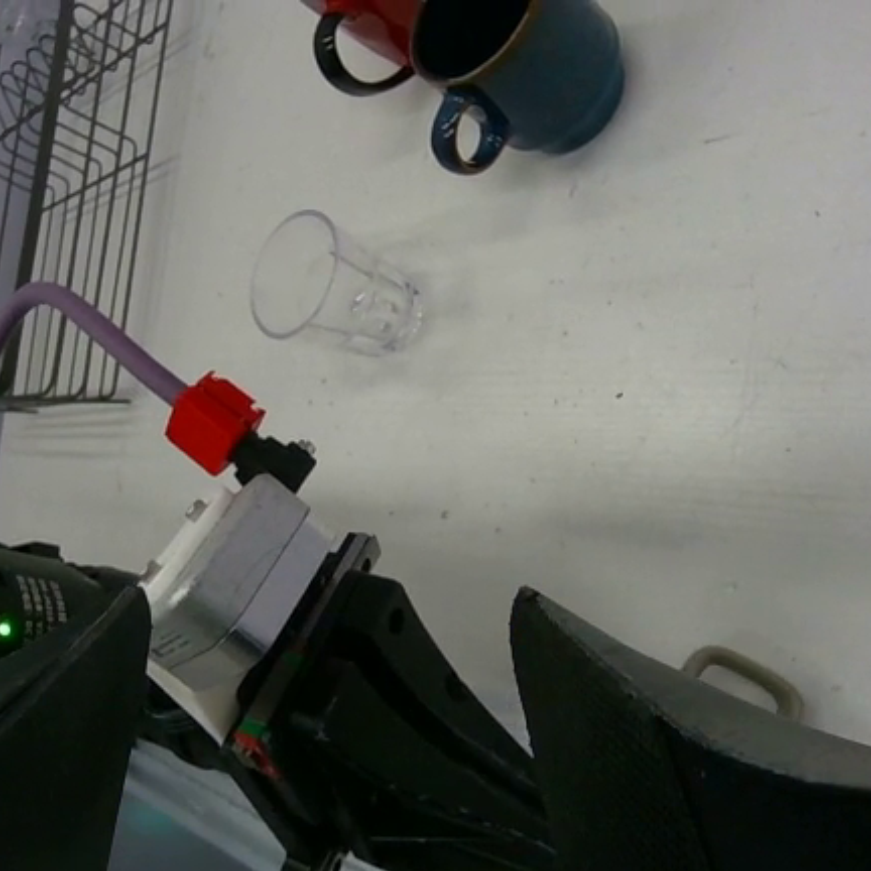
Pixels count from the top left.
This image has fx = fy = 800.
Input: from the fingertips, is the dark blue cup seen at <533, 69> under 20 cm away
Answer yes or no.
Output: no
